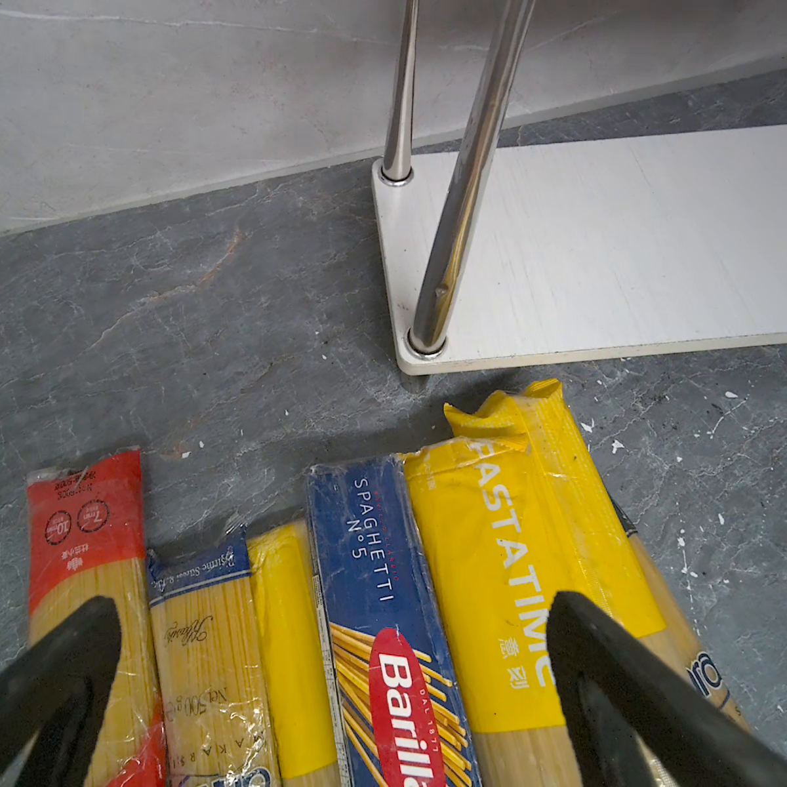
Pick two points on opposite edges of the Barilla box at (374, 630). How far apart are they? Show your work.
True size ≈ 6.8 cm
Edge pixels: (324, 641), (439, 617)
Apparent size = √((439 − 324)² + (641 − 617)²) = 117 px
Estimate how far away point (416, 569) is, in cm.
26.9
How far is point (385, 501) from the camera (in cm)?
28.3
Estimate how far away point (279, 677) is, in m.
0.267
